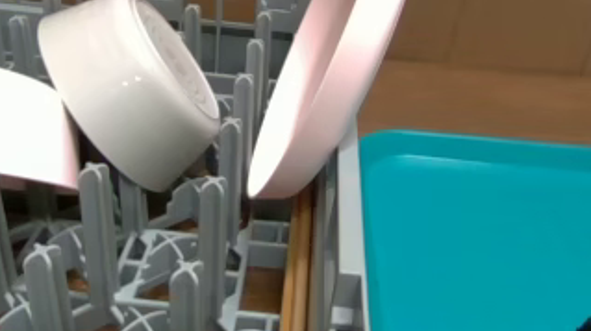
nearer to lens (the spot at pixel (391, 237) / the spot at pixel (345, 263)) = The spot at pixel (345, 263)
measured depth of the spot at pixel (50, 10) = 17.7 inches
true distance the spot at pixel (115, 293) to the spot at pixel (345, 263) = 5.6 inches
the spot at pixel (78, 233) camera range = 12.1 inches
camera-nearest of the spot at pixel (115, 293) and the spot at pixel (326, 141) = The spot at pixel (326, 141)
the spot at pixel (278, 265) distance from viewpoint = 13.5 inches
